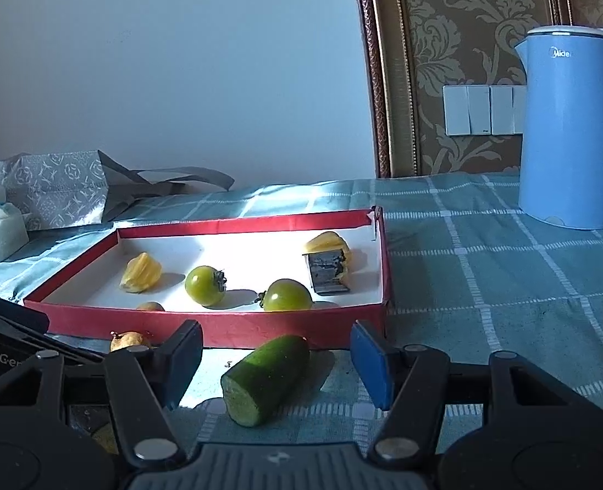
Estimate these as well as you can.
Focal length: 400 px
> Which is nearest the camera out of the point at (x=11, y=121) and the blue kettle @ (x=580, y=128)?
the blue kettle @ (x=580, y=128)
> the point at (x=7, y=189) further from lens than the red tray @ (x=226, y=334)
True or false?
true
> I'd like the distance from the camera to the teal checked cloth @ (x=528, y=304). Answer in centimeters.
28.9 cm
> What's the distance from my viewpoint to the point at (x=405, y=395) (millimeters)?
74 mm
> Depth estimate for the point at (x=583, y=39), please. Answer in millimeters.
327 mm
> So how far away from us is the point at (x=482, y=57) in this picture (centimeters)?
62.0 cm
